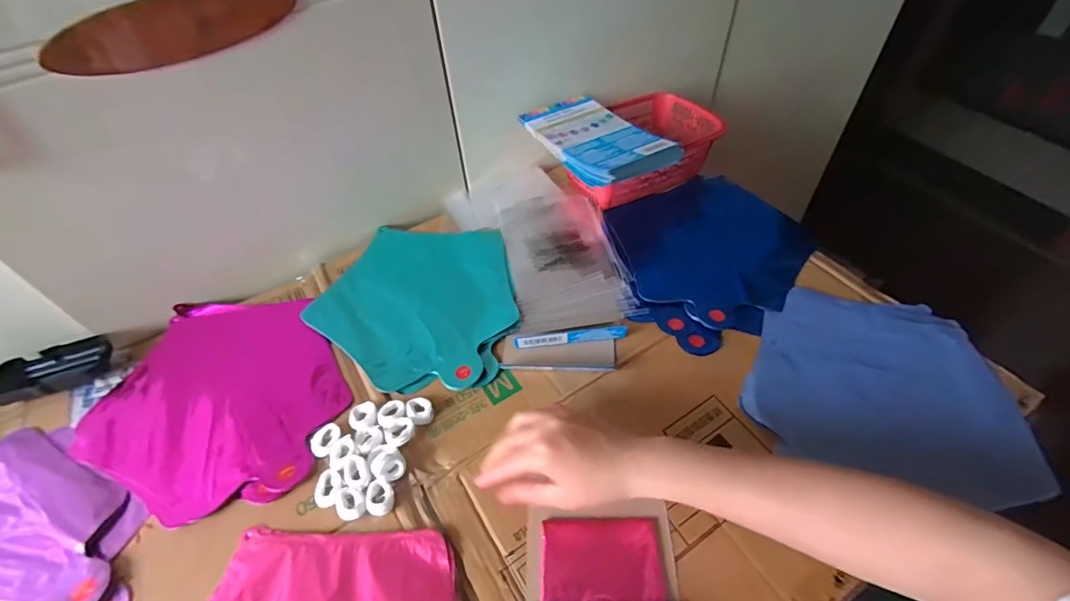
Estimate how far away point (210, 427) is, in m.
0.48
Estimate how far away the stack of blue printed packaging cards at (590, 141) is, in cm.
60.8
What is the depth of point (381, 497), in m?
0.40
